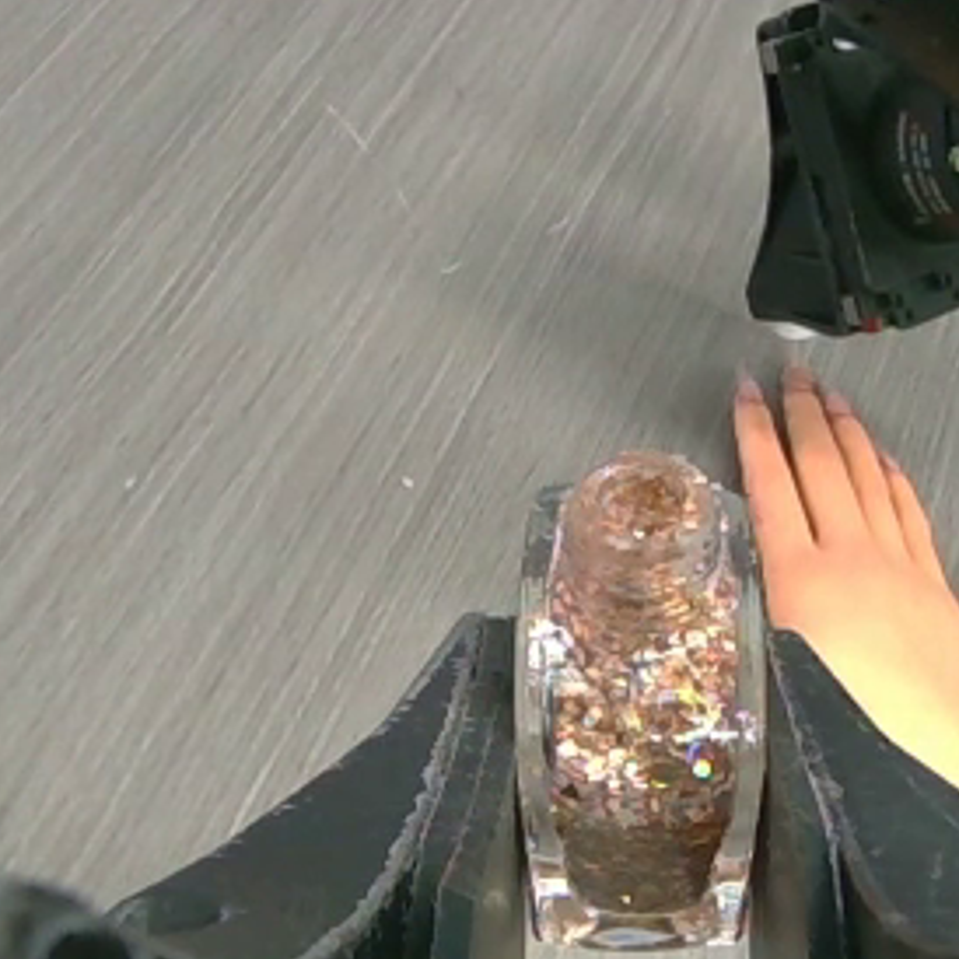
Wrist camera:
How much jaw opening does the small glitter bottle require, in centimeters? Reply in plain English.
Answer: I'd estimate 2.0 cm.
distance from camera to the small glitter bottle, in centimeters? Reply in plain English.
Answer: 11.1 cm from the camera.
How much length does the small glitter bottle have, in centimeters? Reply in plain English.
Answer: Roughly 4.4 cm.
